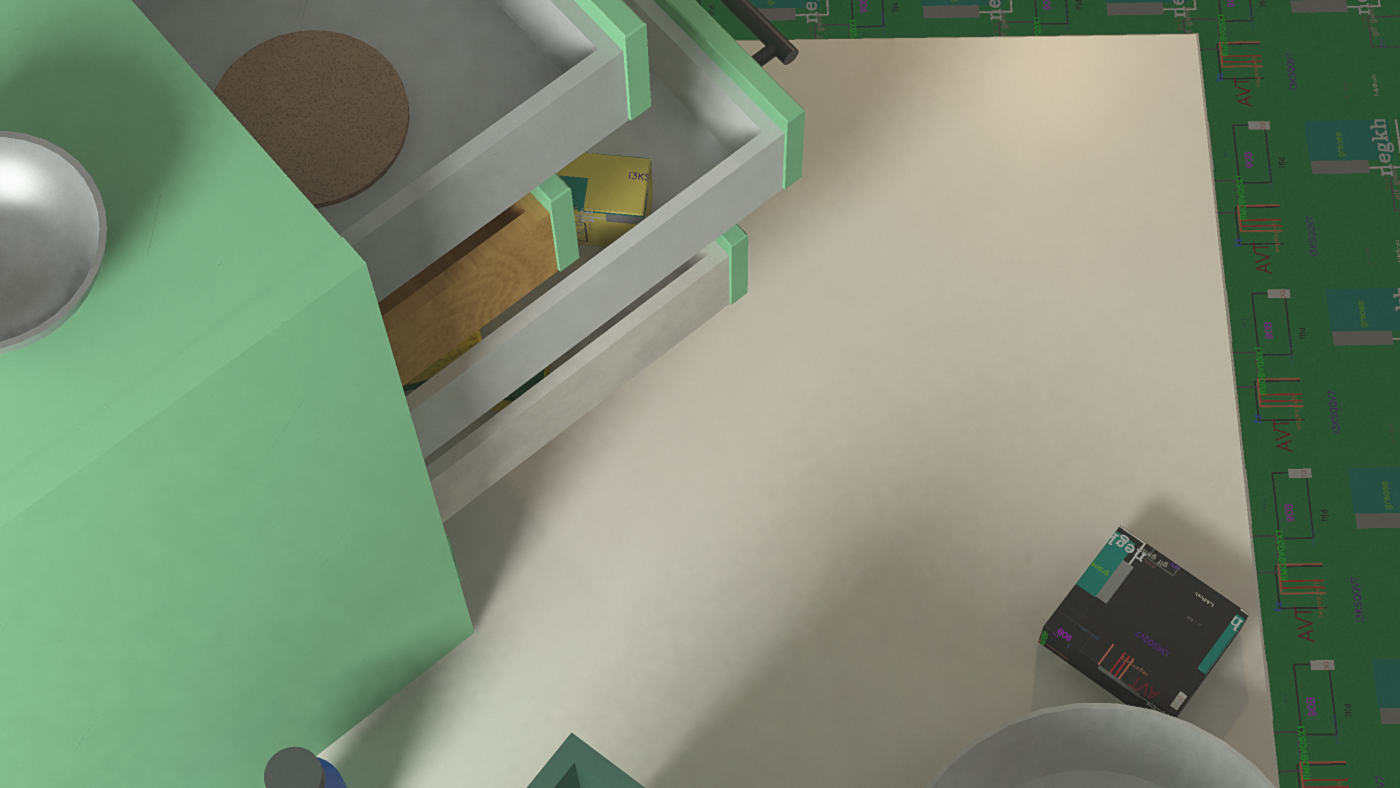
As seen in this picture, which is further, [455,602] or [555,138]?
[455,602]

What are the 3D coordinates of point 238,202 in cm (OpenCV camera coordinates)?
(-19.2, -7.9, 103.4)

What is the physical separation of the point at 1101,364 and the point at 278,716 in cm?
53.9

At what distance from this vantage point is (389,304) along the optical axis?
121.3cm

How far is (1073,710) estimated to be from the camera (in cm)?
138.2

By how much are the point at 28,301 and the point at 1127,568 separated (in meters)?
0.68

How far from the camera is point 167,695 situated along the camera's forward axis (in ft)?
3.97

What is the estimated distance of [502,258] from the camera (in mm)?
1170

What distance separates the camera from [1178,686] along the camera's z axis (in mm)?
1401

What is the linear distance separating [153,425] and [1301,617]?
5.043 feet

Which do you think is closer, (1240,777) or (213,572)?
(213,572)

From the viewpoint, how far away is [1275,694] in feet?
7.48

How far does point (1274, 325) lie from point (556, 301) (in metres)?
1.34

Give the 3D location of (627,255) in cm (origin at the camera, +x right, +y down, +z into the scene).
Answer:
(-3.7, -7.0, 126.7)

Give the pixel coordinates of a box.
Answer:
(1142,626)

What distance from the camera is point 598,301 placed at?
1285mm

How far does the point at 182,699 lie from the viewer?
122.7 centimetres

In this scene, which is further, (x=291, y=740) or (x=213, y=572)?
(x=291, y=740)
